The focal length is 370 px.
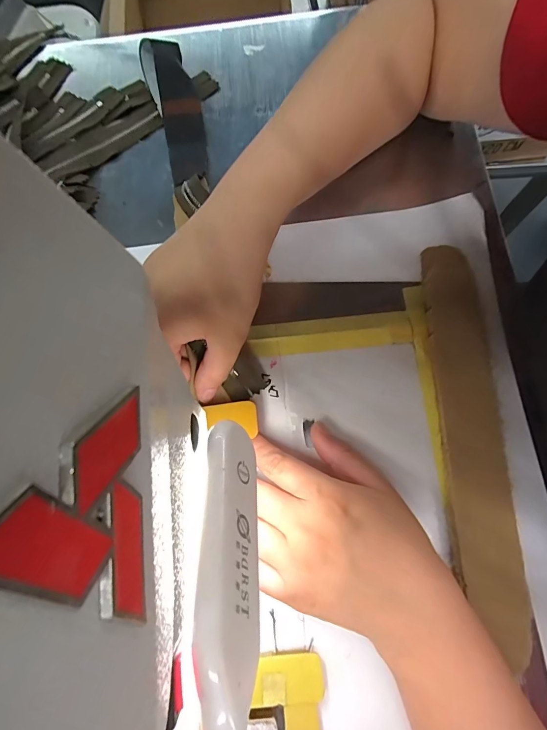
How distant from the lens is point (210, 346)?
22.5 centimetres

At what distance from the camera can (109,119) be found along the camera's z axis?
32.5 centimetres

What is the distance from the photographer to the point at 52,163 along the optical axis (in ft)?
0.99

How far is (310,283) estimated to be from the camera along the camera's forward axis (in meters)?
0.28

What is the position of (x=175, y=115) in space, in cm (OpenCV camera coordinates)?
(-8.1, -20.7, 31.1)

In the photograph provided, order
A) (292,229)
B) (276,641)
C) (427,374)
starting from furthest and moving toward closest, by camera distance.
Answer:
(292,229)
(427,374)
(276,641)

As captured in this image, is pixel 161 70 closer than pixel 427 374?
No

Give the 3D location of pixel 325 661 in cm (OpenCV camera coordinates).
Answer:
(3.2, 17.9, 21.9)

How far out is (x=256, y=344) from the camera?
270 millimetres

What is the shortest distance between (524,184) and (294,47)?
512 mm

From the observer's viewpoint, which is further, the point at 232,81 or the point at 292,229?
the point at 232,81

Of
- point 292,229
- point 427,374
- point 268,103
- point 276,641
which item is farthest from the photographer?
point 268,103

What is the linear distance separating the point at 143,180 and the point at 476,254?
0.27m

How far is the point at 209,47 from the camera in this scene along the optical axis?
0.35m

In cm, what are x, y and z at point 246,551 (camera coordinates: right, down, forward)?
(-1.0, 6.7, 13.1)

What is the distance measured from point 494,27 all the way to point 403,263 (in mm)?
155

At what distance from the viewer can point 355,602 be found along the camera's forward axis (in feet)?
0.61

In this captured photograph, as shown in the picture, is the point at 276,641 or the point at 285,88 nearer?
the point at 276,641

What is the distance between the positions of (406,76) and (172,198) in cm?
18.9

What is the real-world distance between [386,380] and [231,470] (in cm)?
15.4

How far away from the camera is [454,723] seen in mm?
172

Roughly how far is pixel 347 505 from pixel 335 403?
0.261 feet

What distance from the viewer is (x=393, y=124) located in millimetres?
283
